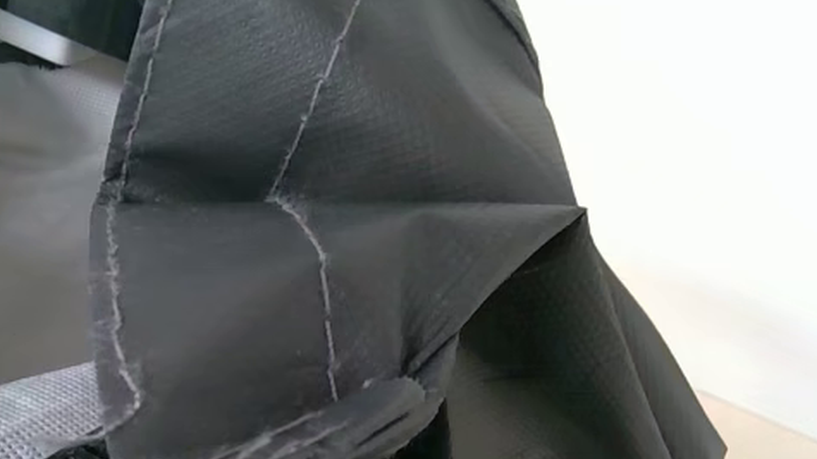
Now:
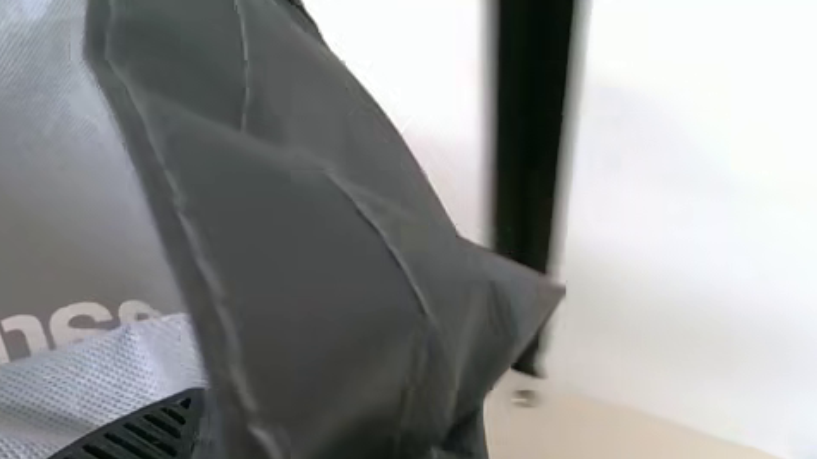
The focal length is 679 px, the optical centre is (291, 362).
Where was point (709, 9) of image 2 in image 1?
out of view
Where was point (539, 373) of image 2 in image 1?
out of view
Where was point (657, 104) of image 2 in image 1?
out of view
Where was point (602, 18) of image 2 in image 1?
out of view
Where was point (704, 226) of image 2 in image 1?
out of view
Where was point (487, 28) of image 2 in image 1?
out of view
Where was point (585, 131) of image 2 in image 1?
out of view
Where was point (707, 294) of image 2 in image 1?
out of view
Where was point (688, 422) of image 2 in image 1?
out of view
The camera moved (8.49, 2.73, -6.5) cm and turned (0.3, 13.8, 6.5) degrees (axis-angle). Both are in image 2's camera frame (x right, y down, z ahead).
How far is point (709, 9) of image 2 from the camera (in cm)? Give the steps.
Same point in image 1: out of view, so can't triangulate
Depth by eye ≈ 24.4 cm
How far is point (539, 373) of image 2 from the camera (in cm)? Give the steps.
Same point in image 1: out of view, so can't triangulate
Depth by eye ≈ 45.9 cm
